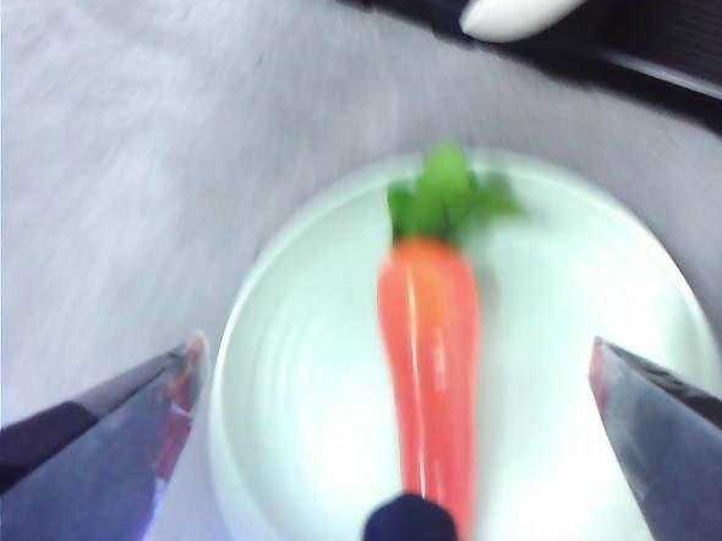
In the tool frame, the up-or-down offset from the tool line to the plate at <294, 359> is 7.2 cm down.
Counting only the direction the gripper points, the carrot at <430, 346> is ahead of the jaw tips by 7.0 cm.
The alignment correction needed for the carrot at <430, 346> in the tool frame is 1.1 cm right and 4.2 cm down.
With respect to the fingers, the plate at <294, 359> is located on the left.
